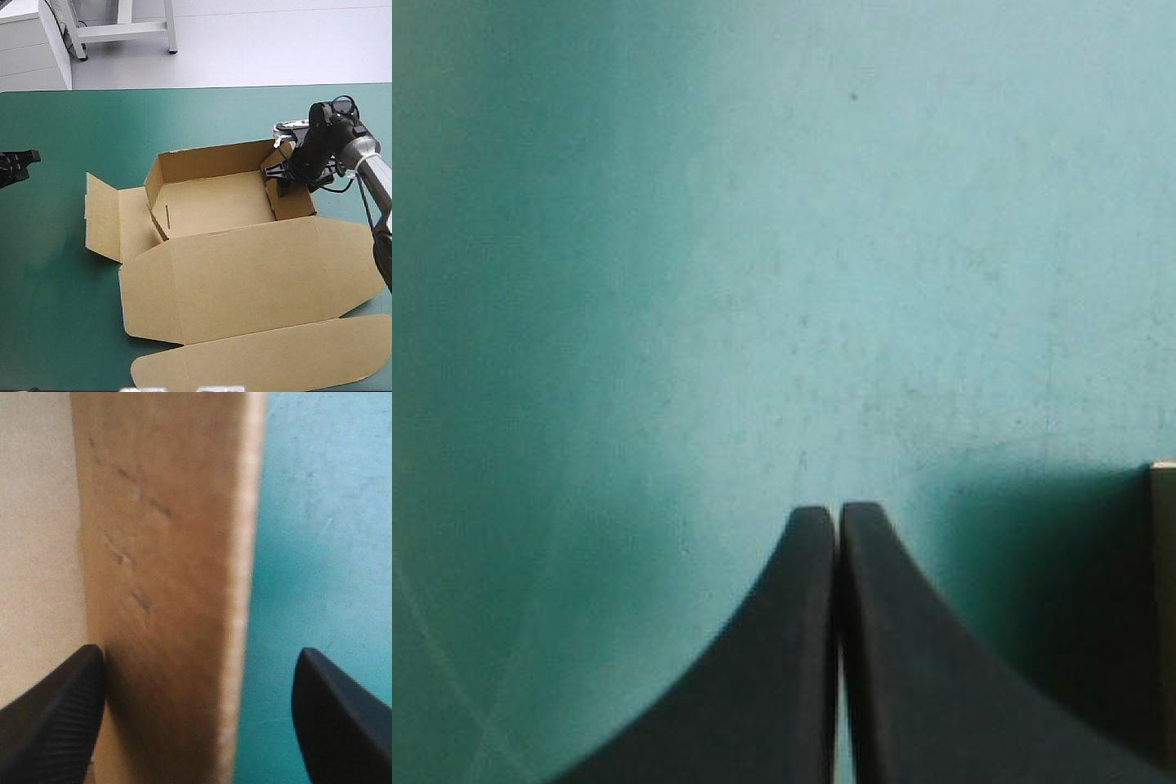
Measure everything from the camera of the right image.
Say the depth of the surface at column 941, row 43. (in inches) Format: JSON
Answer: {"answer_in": 11.7}
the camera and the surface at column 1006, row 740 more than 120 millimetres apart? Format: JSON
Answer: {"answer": false}
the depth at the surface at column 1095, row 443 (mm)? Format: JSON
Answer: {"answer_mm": 291}
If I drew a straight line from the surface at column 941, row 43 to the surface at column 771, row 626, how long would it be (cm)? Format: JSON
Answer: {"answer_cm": 27.0}
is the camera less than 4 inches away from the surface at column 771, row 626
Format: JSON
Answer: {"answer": true}
